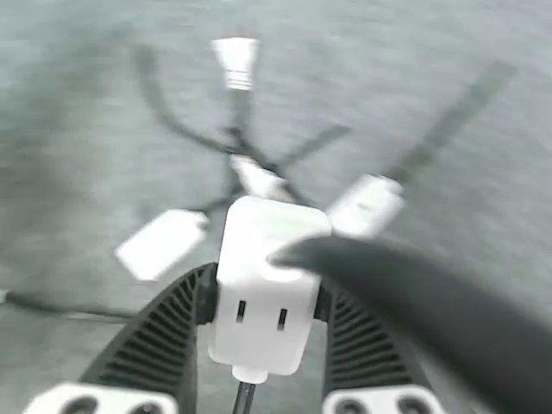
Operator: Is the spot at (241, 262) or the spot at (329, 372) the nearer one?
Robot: the spot at (329, 372)
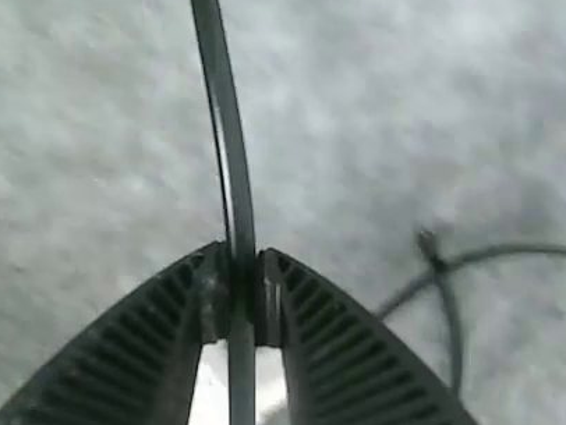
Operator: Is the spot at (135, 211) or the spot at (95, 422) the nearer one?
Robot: the spot at (95, 422)
